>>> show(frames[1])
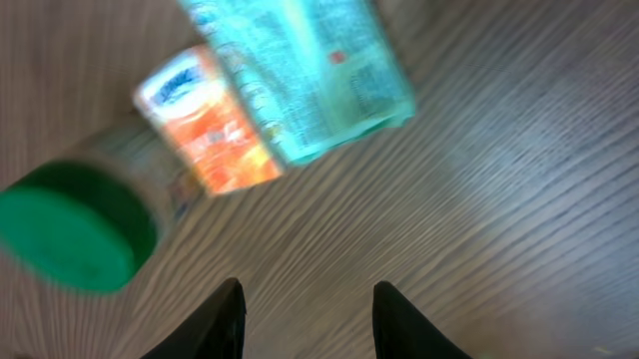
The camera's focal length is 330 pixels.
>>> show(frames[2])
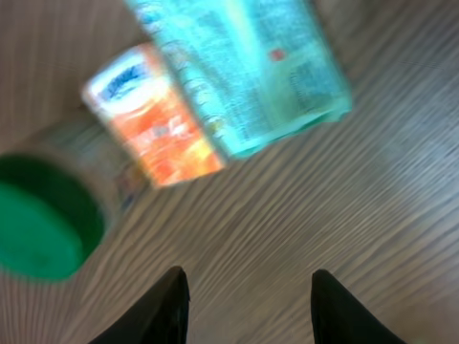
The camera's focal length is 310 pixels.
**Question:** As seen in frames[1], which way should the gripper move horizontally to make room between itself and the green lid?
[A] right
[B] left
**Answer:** [A] right

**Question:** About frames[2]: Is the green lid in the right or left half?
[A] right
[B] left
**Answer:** [B] left

